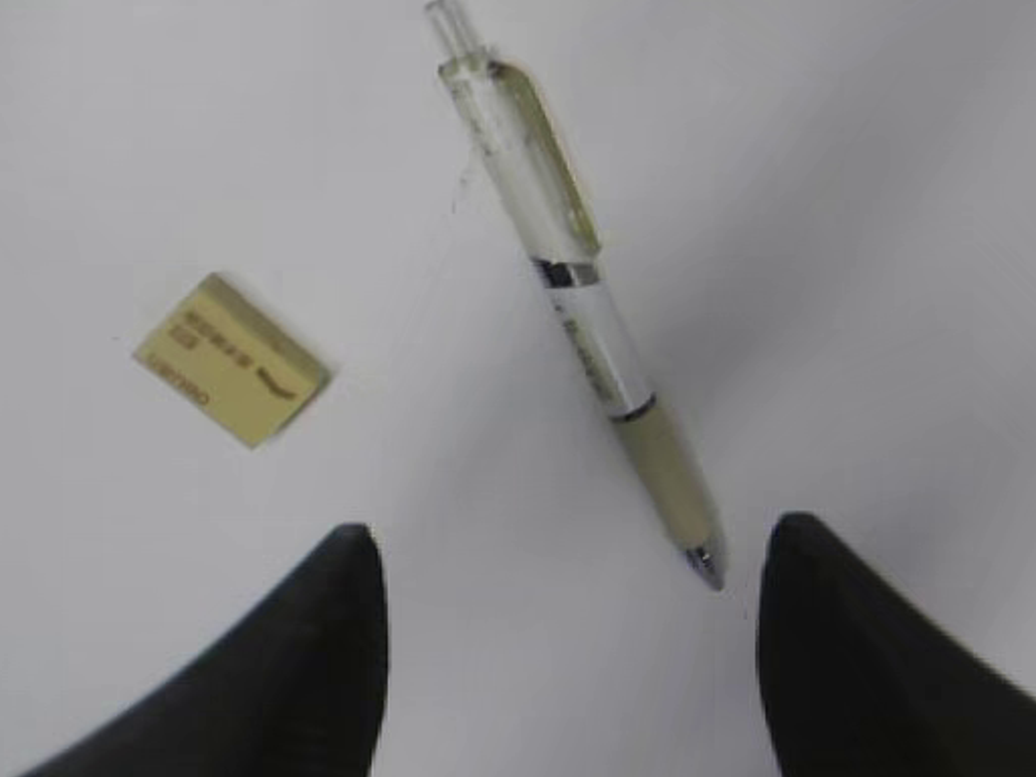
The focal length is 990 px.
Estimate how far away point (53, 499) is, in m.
0.223
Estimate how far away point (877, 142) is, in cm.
21.1
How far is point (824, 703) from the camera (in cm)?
9.8
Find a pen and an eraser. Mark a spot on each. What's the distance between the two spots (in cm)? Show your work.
Pen: at (497, 101), depth ~ 19.3 cm
Eraser: at (215, 350), depth ~ 20.3 cm
Offset across the image ~ 7.6 cm
Depth offset = 20.3 - 19.3 = 1.0 cm
Total distance = sqrt(offset across the image**2 + depth offset**2) = sqrt(7.6**2 + 1.0**2) = 7.7 cm
